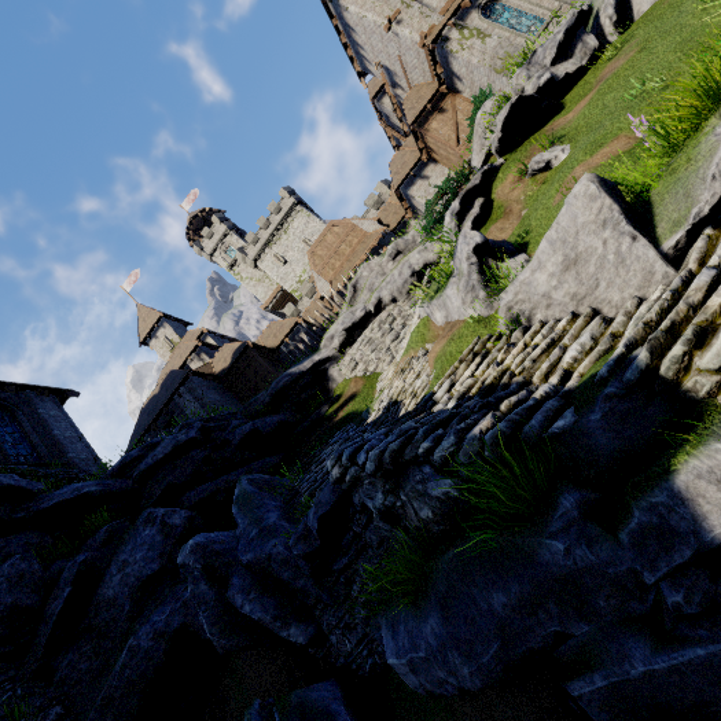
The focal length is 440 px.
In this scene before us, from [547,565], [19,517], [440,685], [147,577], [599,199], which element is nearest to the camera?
[547,565]

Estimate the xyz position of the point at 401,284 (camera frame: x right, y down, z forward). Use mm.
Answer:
(1934, -3467, 20248)

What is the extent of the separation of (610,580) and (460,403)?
12.5ft

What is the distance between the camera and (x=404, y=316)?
2011 cm

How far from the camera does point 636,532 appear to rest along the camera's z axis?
289 centimetres

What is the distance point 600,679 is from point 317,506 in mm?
4254

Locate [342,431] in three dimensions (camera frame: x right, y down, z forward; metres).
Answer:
(-0.48, 2.03, 12.46)

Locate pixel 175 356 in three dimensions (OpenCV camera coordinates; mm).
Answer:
(-15508, -317, 37505)

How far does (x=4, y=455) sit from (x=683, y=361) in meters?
21.6

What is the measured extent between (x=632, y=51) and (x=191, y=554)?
55.5 ft

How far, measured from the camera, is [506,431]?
14.3ft

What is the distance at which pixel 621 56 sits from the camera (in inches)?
480

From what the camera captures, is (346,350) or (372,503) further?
(346,350)

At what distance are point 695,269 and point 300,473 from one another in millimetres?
9350

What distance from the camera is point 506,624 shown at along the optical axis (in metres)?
3.72

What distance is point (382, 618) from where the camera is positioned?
19.7 ft

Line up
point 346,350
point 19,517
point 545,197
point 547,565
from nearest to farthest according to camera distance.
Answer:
1. point 547,565
2. point 545,197
3. point 19,517
4. point 346,350

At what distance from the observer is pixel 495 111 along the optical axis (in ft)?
45.8

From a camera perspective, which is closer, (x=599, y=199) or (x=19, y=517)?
(x=599, y=199)

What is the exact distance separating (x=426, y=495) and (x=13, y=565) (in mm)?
13209

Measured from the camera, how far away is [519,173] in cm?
1245

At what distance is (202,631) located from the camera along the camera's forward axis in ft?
39.5

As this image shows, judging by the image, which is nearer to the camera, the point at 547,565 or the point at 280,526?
the point at 547,565
